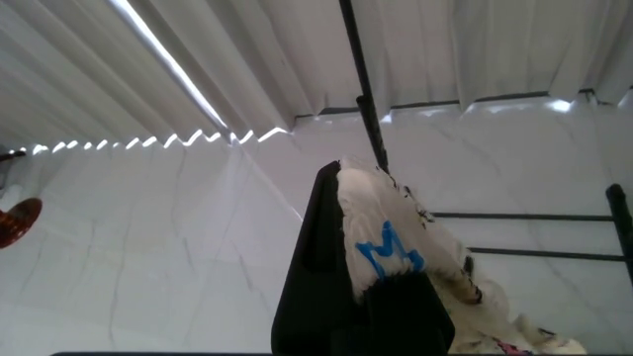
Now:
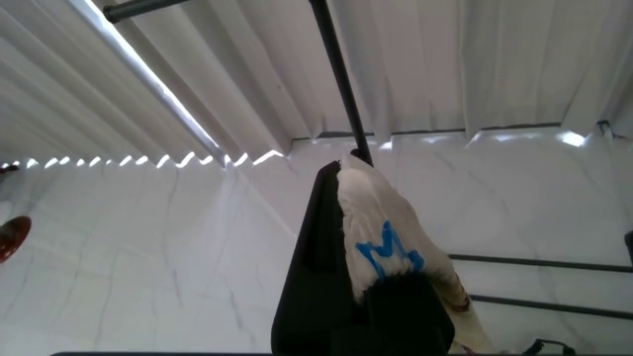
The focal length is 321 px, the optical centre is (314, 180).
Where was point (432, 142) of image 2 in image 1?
[429, 116]
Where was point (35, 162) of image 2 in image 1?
[42, 148]
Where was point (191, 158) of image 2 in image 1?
[198, 136]
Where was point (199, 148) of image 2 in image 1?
[207, 125]
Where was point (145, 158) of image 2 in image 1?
[153, 139]
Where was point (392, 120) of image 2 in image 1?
[391, 93]
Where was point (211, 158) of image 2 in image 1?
[218, 135]
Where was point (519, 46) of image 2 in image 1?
[509, 17]
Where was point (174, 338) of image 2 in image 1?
[187, 301]
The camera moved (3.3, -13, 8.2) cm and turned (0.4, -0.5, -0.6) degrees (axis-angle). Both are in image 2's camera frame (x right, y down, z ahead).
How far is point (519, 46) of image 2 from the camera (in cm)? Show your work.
Same point in image 1: (509, 17)
Lens distortion: small
Without the rotation = (509, 17) rotated by (-0.4, 0.5, 0.6) degrees = (514, 21)
Parallax in y = 21 − 46 = -25 px
Pixels from centre = 21 − 180 = -159 px
Depth = (focal length × move down − pixels from centre × move ahead) / parallax = (321 × (-13) − (-159) × 8.2) / (-25) = (-4173 − (-1303.8)) / (-25) = -2869.2 / (-25) = 114.8 cm
